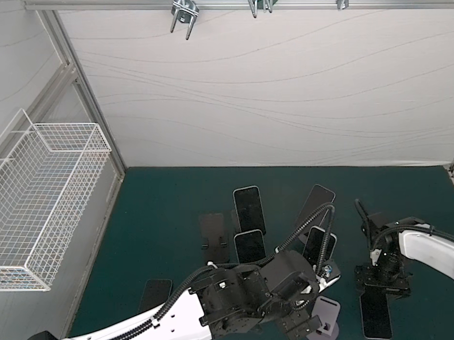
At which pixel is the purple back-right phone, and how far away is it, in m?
(320, 200), 1.003 m
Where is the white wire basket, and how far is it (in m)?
(12, 226), 0.694 m
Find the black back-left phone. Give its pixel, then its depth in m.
(247, 200), 0.959 m
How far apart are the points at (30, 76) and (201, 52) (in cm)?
40.4
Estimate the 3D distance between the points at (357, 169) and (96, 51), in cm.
88.3
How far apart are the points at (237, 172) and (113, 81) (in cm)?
46.9
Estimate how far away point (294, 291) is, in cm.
51.4
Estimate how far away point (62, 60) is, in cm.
92.9
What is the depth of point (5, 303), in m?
0.73
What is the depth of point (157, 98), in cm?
104.7
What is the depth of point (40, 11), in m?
0.83
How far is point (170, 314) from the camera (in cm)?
45.0
